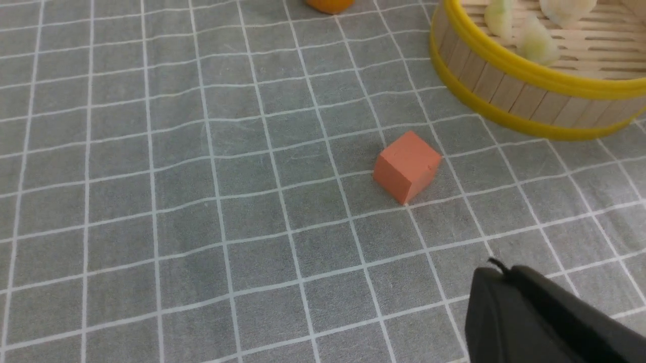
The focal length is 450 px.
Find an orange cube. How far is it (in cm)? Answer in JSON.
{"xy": [407, 166], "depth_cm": 33.6}
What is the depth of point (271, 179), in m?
0.362
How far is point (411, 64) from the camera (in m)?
0.445
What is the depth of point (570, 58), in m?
0.421
